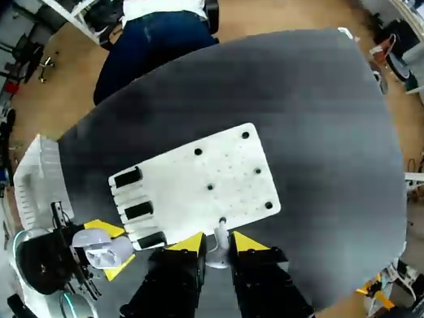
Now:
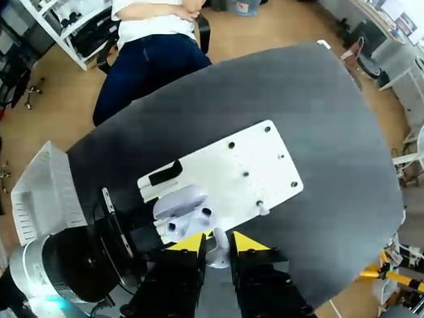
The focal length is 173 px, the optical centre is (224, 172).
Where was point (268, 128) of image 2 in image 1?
[247, 133]
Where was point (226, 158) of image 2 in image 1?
[192, 166]
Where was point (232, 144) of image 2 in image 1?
[198, 151]
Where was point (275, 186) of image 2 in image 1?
[245, 204]
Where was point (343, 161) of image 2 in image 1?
[342, 183]
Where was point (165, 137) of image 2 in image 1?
[135, 135]
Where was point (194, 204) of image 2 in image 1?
[100, 246]
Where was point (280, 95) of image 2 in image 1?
[273, 91]
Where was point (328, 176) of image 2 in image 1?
[317, 199]
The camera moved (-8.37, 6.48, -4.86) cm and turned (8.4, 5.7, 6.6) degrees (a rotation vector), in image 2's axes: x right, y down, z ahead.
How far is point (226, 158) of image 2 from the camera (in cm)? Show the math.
Same point in image 1: (192, 166)
Lens distortion: small
Without the rotation = (192, 166) rotated by (-8.4, -5.7, -6.6) degrees = (174, 196)
Disparity in x = 174 − 226 = -52 px
Pixels from centre = 174 − 224 = -50 px
Depth = (focal length × move right − pixels from centre × move ahead) / disparity = (173 × (-8.37) − (-50) × (-4.86)) / (-52) = (-1448.01 − 243) / (-52) = -1691.01 / (-52) = 32.5 cm
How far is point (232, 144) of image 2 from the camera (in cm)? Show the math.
Same point in image 1: (198, 151)
Lens distortion: small
Without the rotation = (198, 151) rotated by (-8.4, -5.7, -6.6) degrees = (179, 180)
Disparity in x = 179 − 232 = -53 px
Pixels from centre = 179 − 224 = -45 px
Depth = (focal length × move right − pixels from centre × move ahead) / disparity = (173 × (-8.37) − (-45) × (-4.86)) / (-53) = (-1448.01 − 218.7) / (-53) = -1666.71 / (-53) = 31.4 cm
